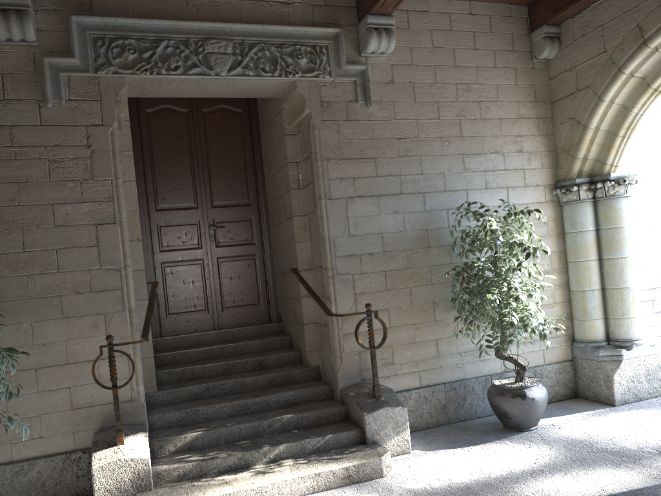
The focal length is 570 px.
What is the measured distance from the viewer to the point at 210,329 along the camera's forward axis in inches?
191

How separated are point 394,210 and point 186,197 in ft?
5.97

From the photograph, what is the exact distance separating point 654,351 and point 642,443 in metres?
1.20

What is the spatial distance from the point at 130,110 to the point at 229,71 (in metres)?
1.33

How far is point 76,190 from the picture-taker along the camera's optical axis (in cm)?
344

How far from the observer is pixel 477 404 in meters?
4.30

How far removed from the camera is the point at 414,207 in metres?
4.18

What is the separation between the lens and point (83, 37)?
3.46 m

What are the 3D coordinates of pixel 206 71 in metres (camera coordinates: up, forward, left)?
(1.31, 3.69, 0.80)

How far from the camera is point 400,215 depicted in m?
4.15

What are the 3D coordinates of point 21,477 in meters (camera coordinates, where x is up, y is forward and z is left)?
(-1.17, 3.29, 1.78)

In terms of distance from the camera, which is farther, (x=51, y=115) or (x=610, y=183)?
(x=610, y=183)

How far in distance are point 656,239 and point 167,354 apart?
4.22 meters

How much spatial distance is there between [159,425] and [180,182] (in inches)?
82.0

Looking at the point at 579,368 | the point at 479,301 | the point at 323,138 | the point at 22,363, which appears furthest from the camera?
the point at 579,368

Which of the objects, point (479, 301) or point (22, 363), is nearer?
point (22, 363)

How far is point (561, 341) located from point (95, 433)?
3.49m

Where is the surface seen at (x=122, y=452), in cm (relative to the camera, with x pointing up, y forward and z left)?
(-97, 313, 114)

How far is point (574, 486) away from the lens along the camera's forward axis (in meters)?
2.92

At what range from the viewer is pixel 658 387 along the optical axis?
4384mm

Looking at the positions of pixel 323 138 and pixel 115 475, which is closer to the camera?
pixel 115 475

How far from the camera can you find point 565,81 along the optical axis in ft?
14.6

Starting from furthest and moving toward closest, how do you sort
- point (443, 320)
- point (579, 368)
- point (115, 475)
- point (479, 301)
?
point (579, 368)
point (443, 320)
point (479, 301)
point (115, 475)
